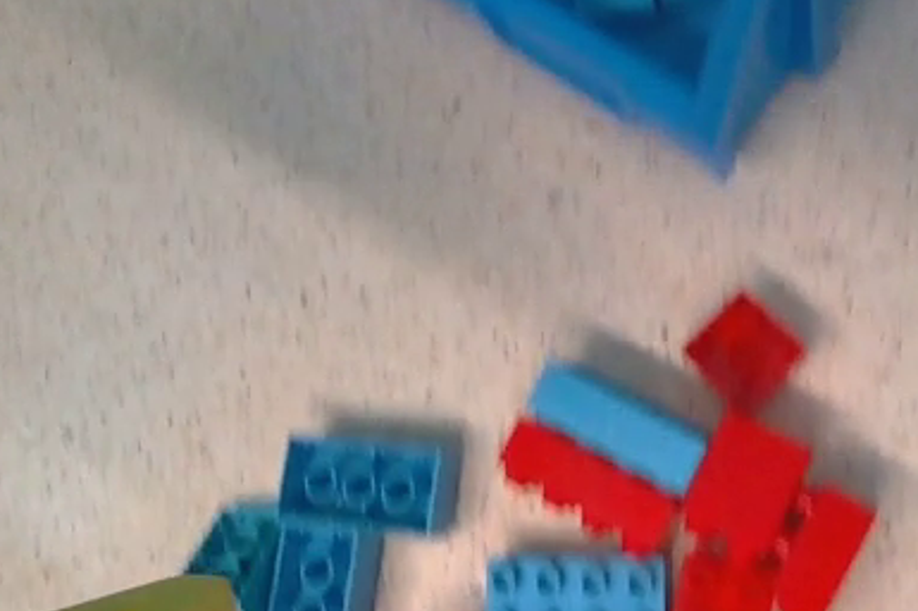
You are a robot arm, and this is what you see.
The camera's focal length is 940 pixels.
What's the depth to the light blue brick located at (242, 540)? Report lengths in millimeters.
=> 359 millimeters
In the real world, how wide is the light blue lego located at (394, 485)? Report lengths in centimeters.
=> 3.2 centimeters
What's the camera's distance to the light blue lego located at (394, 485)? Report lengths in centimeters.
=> 34.5 centimeters
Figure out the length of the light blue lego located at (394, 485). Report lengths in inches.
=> 2.7 inches
